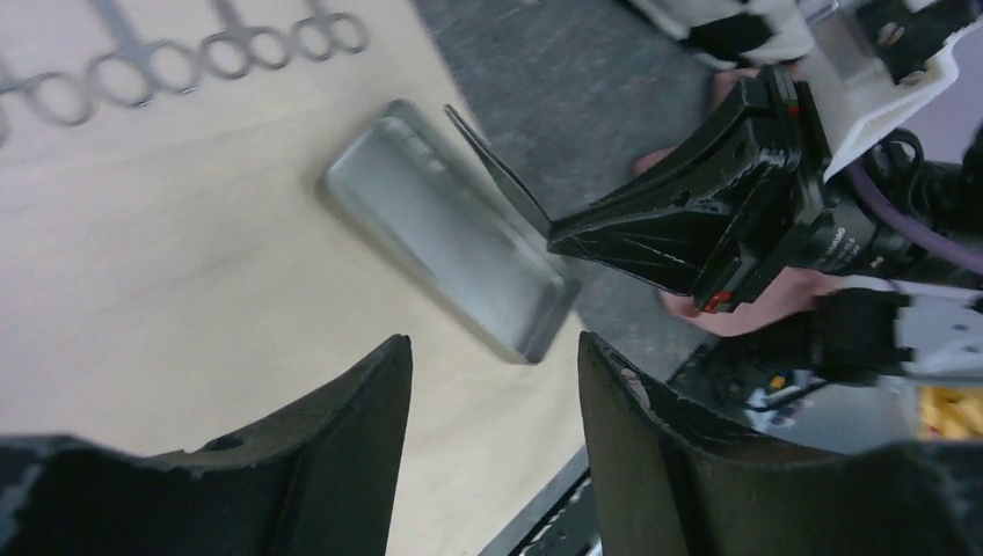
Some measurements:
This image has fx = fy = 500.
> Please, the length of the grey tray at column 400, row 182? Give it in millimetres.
205 mm.
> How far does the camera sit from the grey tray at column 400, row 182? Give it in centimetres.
35.7 cm.
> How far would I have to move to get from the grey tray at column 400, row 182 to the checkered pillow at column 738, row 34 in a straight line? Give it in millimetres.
398 mm.
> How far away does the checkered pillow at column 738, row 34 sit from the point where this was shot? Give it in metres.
0.512 m.
